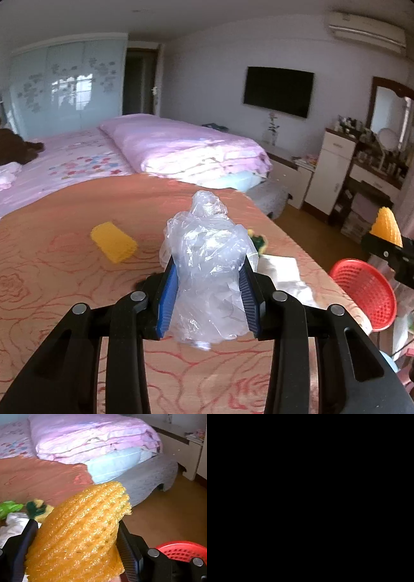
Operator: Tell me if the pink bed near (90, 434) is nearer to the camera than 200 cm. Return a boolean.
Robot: true
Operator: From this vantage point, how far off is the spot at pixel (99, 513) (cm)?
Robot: 9
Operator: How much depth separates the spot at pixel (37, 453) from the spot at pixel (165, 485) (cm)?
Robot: 49
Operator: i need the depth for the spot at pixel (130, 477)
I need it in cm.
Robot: 104
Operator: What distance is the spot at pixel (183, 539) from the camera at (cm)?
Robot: 95
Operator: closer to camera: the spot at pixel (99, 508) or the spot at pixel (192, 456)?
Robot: spot at pixel (99, 508)
